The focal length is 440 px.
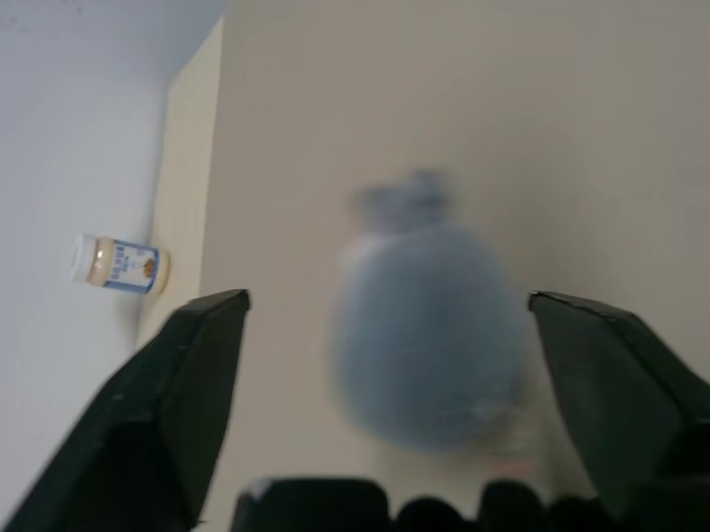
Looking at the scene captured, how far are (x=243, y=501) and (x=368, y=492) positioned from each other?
0.016 metres

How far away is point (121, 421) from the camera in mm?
58

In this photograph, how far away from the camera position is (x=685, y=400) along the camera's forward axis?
6.0 centimetres

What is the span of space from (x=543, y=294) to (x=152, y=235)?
72.6cm

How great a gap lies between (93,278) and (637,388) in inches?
24.40

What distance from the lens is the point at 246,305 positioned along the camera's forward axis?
0.104 m

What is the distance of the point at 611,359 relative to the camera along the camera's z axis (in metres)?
0.073

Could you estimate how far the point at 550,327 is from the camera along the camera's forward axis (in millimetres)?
96

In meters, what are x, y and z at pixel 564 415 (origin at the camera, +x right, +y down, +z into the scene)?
(0.043, 0.031, 0.090)

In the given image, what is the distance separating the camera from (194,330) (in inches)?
2.84

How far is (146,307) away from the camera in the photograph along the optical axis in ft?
2.136

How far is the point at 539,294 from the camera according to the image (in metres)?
0.103

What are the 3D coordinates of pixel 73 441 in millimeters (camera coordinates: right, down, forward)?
(-38, 24, 58)

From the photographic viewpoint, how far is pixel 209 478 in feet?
0.242

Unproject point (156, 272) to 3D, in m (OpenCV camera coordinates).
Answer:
(-0.273, 0.007, 0.593)

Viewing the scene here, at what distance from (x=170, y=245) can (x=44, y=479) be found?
1.997ft
